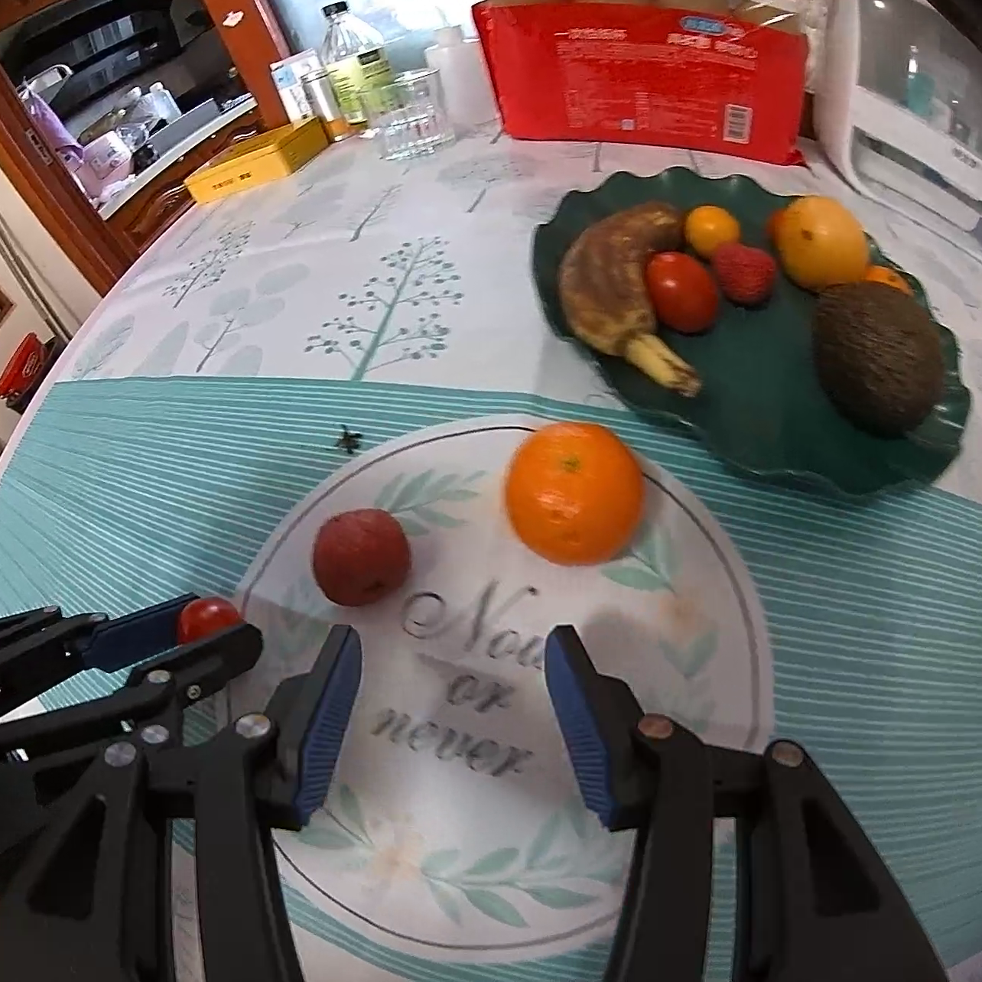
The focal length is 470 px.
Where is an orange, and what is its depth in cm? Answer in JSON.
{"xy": [575, 489], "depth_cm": 13.0}
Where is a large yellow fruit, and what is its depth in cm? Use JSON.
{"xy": [804, 238], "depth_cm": 14.7}
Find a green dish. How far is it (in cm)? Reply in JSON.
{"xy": [762, 410], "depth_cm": 15.6}
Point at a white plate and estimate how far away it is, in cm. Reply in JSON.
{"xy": [452, 842], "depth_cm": 12.2}
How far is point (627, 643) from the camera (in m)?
0.14
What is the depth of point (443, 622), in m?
0.16
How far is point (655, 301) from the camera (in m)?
0.17
